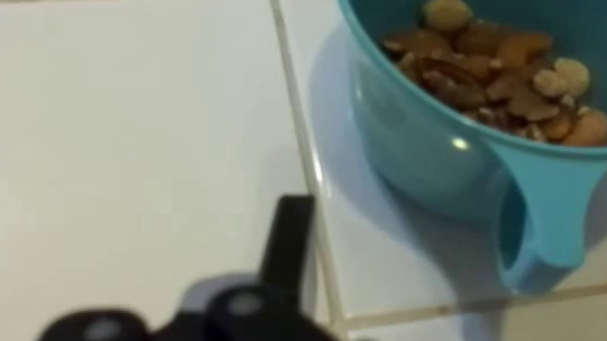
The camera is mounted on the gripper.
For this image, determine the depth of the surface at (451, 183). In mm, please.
~193 millimetres
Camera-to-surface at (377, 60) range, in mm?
~164 millimetres
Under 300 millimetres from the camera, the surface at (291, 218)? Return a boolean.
True
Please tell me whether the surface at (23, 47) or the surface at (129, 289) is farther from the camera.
The surface at (23, 47)
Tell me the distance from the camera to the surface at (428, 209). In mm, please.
~218 millimetres
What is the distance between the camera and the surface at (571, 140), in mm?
~208 millimetres
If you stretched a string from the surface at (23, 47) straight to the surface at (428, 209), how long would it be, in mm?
~120 millimetres
